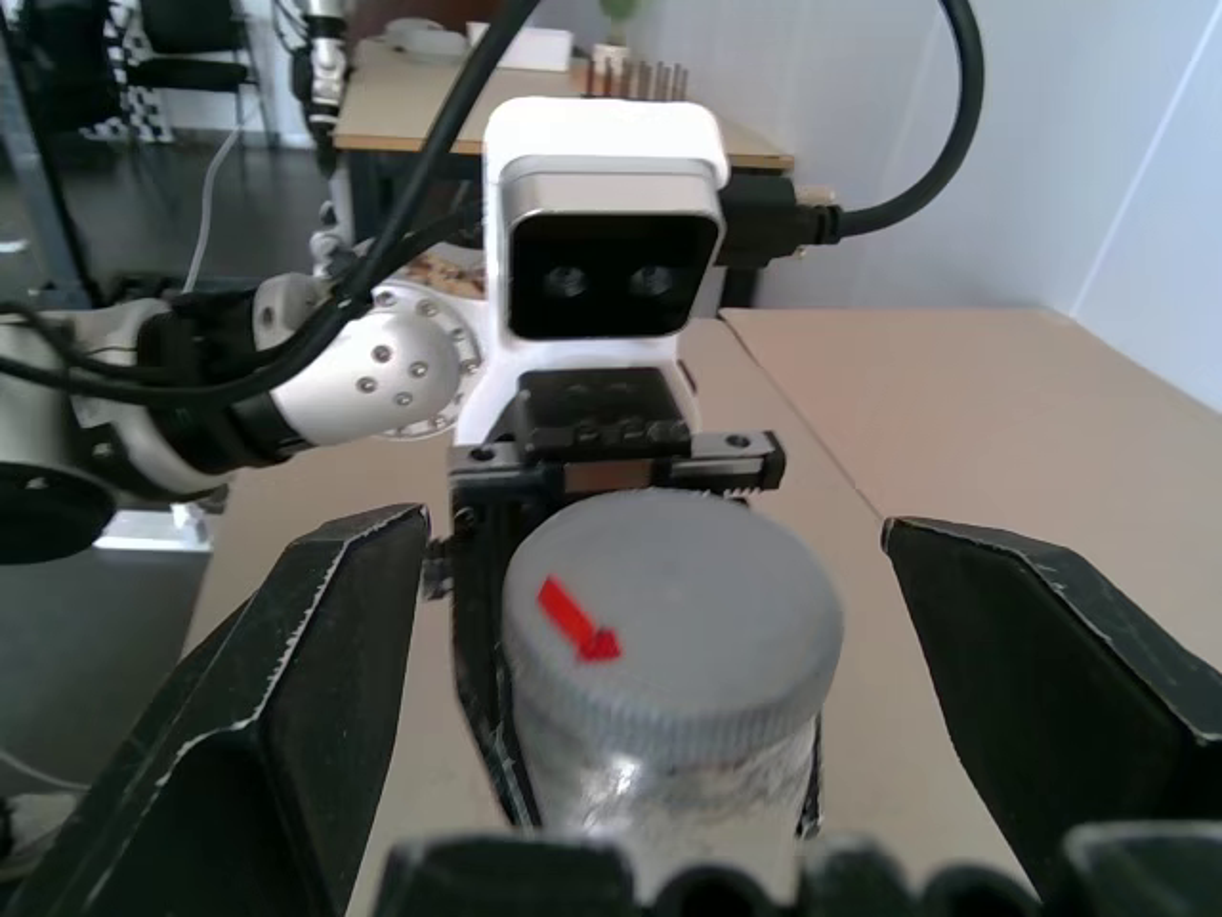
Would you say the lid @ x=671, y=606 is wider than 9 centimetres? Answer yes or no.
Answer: no
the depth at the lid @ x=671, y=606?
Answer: About 0.103 metres.
